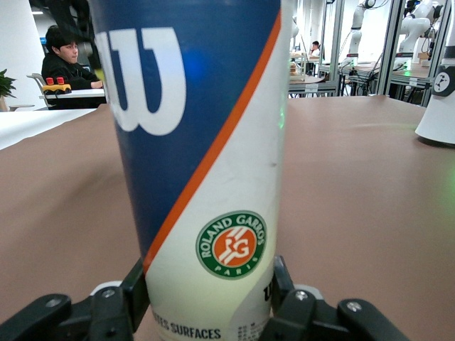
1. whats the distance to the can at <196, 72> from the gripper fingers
The separation between the fingertips and the can at <196, 72> measures 12.4 centimetres.
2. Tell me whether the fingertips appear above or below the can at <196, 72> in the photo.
In the photo, the fingertips are below the can at <196, 72>.
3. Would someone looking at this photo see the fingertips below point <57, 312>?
No.
